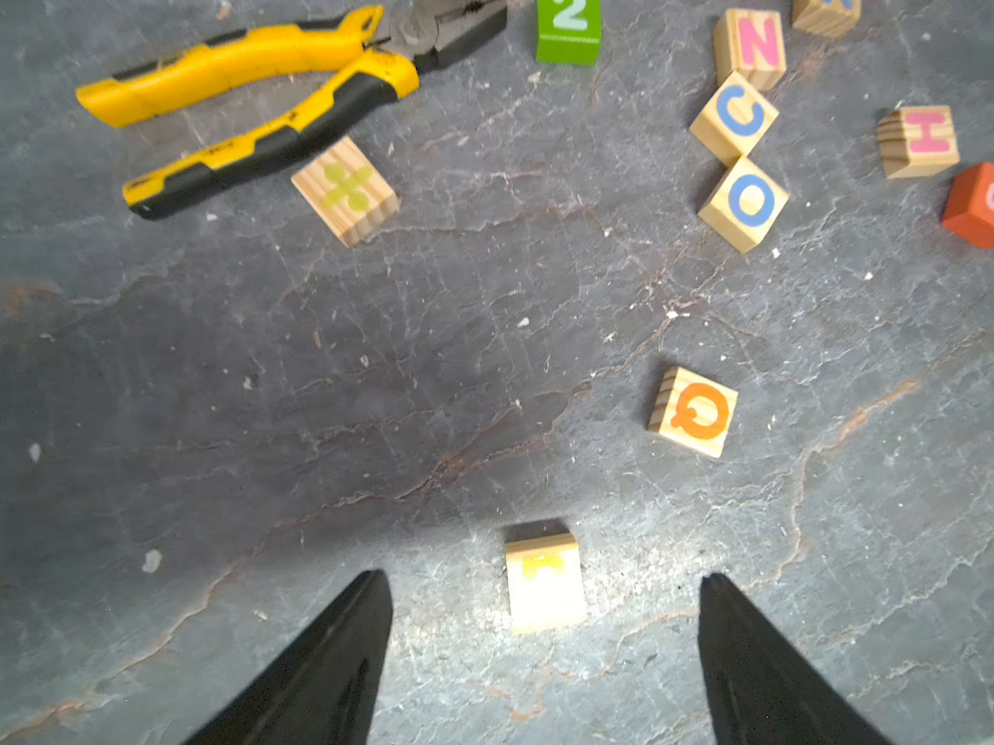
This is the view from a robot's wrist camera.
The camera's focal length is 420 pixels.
### How should I move, left or right, to get my gripper in line with the pliers at (377, 76)?
Left

### In the wrist-mounted camera's picture, how far above or below the tool's aim does the lone block at (545, 600) appear? [cm] Roughly is fine.
7 cm down

### Report the pliers at (377, 76)'s offset above or below the gripper's aim line in the tool frame. [cm] Roughly is fine.
11 cm up

